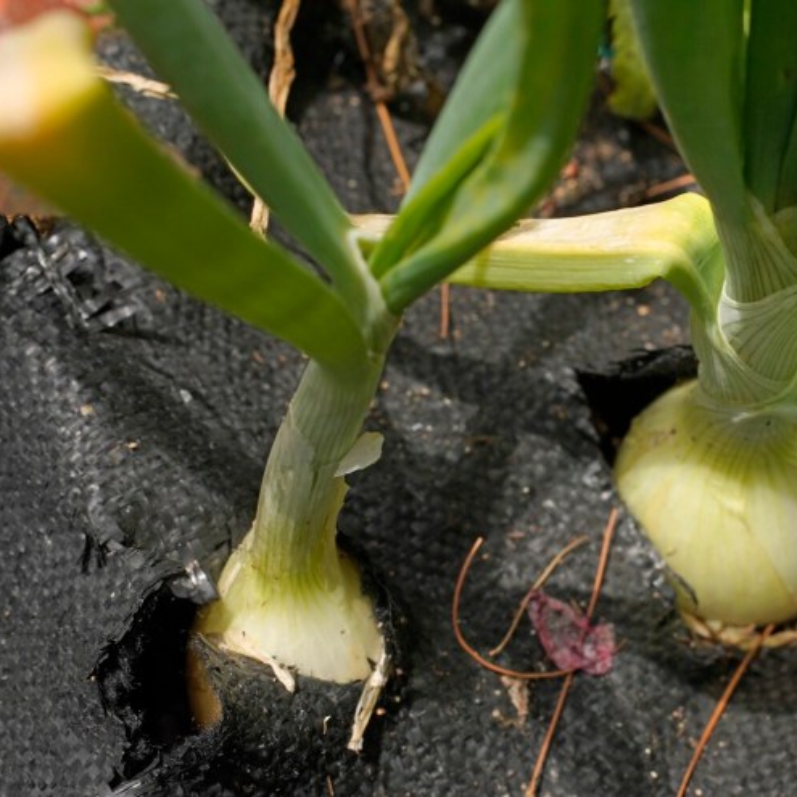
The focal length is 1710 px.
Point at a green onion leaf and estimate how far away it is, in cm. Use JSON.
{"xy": [591, 251], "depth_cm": 53.9}
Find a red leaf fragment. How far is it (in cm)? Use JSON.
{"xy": [572, 636], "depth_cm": 62.6}
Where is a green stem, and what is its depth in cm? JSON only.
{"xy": [309, 472], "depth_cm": 51.2}
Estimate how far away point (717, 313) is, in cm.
56.5
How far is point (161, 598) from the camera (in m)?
0.55
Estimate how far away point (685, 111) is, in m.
0.47
